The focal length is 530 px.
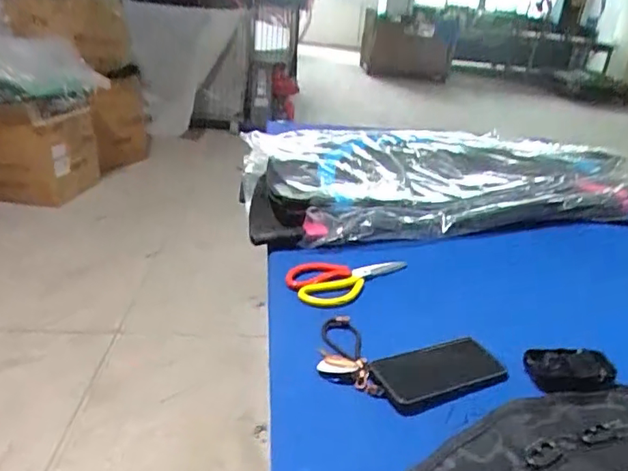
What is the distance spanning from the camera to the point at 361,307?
2.614 feet

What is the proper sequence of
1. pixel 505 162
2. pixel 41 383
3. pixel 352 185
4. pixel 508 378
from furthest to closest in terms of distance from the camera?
1. pixel 41 383
2. pixel 505 162
3. pixel 352 185
4. pixel 508 378

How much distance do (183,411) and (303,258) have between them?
1.049 meters

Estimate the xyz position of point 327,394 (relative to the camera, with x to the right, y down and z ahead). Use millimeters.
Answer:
(16, 184, 611)

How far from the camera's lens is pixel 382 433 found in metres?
0.566

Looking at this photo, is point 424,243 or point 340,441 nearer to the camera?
point 340,441

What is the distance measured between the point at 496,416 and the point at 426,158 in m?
0.829

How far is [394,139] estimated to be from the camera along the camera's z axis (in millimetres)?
1426

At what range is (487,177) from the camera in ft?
3.891

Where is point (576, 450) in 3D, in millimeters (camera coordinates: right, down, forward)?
(276, 226, 534)

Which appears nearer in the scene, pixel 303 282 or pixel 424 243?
pixel 303 282

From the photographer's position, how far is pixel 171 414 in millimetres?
1710

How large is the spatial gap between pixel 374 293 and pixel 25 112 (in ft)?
7.621

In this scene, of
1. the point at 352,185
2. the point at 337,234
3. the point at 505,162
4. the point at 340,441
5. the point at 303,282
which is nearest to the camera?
the point at 340,441

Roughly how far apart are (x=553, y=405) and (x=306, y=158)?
0.749 meters

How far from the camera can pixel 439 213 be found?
3.280 ft

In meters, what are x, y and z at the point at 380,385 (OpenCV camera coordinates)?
(0.077, 0.172, 0.602)

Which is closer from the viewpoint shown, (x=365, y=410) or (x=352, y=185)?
(x=365, y=410)

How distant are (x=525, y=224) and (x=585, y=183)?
0.949ft

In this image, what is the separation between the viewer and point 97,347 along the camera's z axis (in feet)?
5.980

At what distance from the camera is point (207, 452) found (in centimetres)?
150.6

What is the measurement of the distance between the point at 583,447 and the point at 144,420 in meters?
1.431

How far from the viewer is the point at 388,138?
142.7cm
